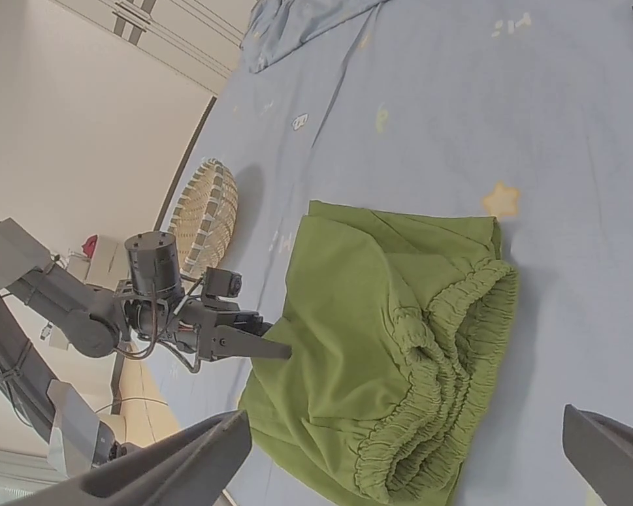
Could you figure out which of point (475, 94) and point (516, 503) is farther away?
point (475, 94)
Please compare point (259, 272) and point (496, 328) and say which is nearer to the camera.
point (496, 328)
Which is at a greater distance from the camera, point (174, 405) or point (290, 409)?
point (174, 405)
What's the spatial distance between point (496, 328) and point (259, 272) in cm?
39.2 cm
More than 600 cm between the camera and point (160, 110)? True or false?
false
